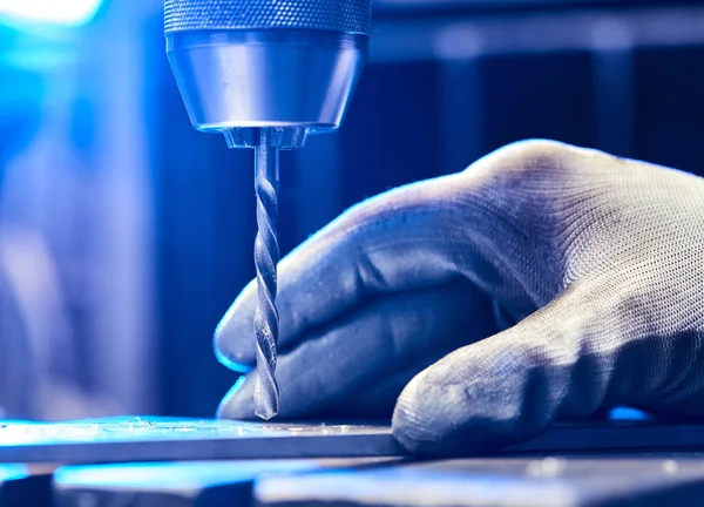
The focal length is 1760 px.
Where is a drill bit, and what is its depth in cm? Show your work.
Pixel: (266, 274)
Endpoints: (266, 128), (266, 419)
Apparent size = 419 - 128 = 291 px
Actual size ≈ 6.7 cm
Depth = focal length * actual size / apparent size = 1760 * 6.7 / 291 = 40.5 cm
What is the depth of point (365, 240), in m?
0.43
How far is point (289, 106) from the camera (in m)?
0.39
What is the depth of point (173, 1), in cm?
38.9
